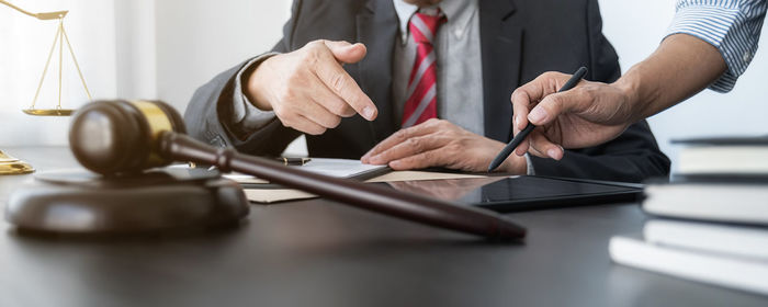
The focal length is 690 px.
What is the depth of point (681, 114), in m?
1.25
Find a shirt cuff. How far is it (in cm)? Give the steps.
Position in the image: (245, 105)
Endpoints: (248, 131), (250, 60)
Span in pixels = √((250 - 248)² + (131 - 60)²) = 71 px
True span ≈ 9.1 cm
Depth = focal length × true span / span in pixels = 690 × 9.1 / 71 = 88.4 cm
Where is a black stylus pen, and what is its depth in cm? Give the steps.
Position in the image: (532, 126)
Endpoints: (488, 171), (585, 67)
Span in pixels = √((585 - 488)² + (171 - 67)²) = 142 px
True span ≈ 14.3 cm
Depth = focal length × true span / span in pixels = 690 × 14.3 / 142 = 69.5 cm
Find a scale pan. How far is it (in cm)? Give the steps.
Position in the image: (48, 112)
Endpoints: (22, 110), (74, 111)
Span in pixels = √((74 - 22)² + (111 - 110)²) = 52 px
True span ≈ 6.3 cm
Depth = focal length × true span / span in pixels = 690 × 6.3 / 52 = 83.6 cm
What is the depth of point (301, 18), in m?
1.16
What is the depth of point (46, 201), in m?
0.38
